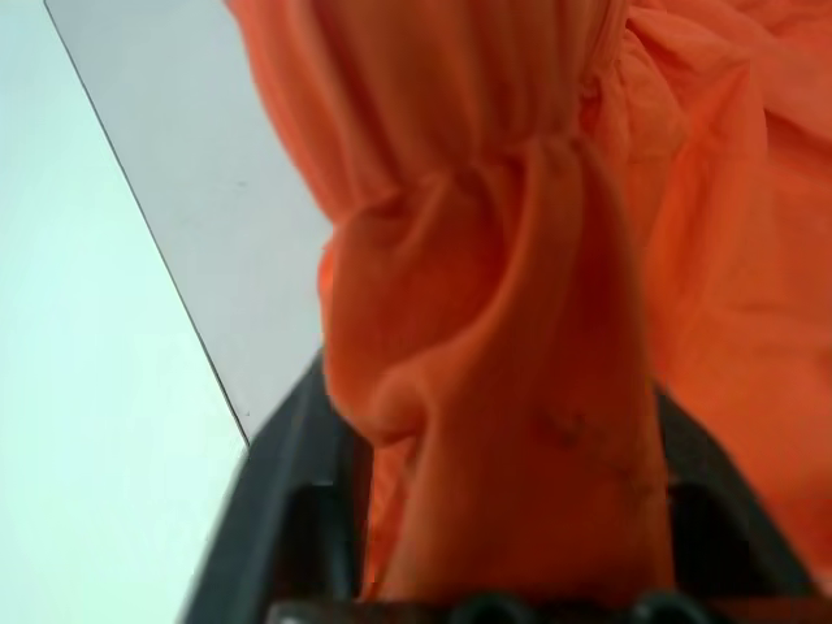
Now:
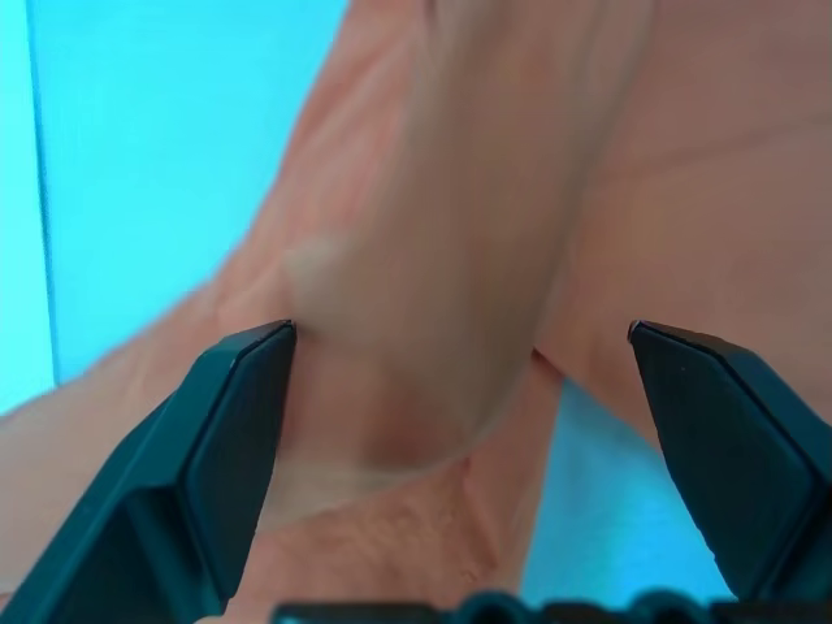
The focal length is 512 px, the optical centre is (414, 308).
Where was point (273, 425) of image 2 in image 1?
on the gripper
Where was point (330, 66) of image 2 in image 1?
hidden
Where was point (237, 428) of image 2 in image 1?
on the gripper
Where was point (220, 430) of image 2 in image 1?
on the gripper
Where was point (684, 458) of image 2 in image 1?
on the gripper
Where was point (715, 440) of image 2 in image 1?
on the gripper
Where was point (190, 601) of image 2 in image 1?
on the gripper
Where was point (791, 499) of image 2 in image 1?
on the gripper
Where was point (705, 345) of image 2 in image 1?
on the gripper
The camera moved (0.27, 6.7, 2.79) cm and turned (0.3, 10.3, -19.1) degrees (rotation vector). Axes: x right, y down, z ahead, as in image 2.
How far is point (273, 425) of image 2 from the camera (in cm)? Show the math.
Match in image 1: it moves with the camera, so can't triangulate
Depth by eye: about 9.1 cm
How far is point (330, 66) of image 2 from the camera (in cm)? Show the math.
Match in image 1: hidden, so can't triangulate
Depth by eye: about 17.7 cm
